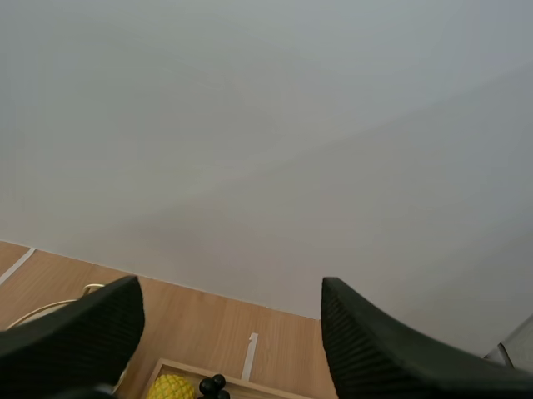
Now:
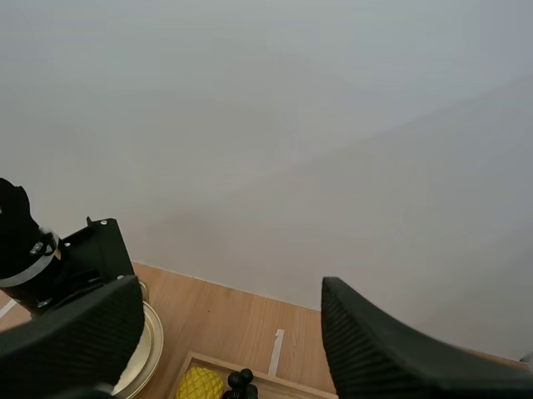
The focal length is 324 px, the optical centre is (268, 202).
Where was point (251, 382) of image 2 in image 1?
[224, 388]
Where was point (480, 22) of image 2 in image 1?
[445, 30]
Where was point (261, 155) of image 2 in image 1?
[234, 156]
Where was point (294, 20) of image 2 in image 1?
[266, 21]
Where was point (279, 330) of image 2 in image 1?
[253, 334]
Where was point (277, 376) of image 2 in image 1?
[250, 380]
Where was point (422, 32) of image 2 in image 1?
[391, 38]
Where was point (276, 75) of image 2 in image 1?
[248, 76]
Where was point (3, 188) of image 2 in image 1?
moved
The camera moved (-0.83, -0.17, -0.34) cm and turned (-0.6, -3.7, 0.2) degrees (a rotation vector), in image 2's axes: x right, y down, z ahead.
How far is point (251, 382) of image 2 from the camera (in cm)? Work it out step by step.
In image 1: (224, 388)
Lens distortion: small
With the camera's turn undone = (224, 388) rotated by (0.6, 3.7, -0.2) degrees = (246, 382)
Parallax in x = 246 - 251 = -5 px, too small to triangulate
Depth by eye ~ 47.2 cm
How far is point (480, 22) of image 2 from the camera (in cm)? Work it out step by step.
In image 1: (445, 30)
Lens distortion: small
With the camera's turn undone = (445, 30) rotated by (0.6, 3.7, -0.2) degrees = (474, 18)
Parallax in x = 474 - 480 = -6 px, too small to triangulate
Depth by eye ~ 29.1 cm
